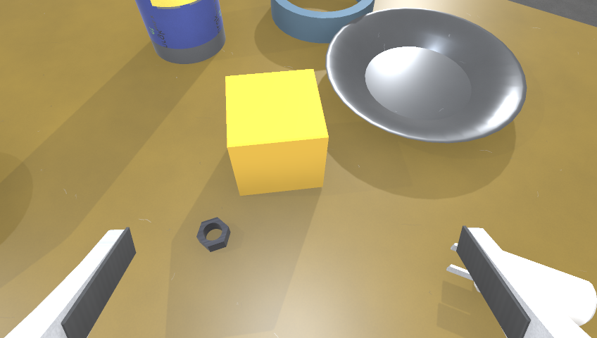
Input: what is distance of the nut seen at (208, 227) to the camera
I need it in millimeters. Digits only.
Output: 210
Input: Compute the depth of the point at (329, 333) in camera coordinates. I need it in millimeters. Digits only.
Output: 183
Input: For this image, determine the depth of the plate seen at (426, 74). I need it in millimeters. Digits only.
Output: 283
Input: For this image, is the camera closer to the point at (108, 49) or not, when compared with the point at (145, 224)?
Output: no
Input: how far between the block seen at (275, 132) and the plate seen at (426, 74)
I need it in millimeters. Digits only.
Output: 157
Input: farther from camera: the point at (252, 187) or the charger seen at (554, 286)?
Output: point at (252, 187)
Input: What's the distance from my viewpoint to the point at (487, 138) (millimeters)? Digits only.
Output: 253
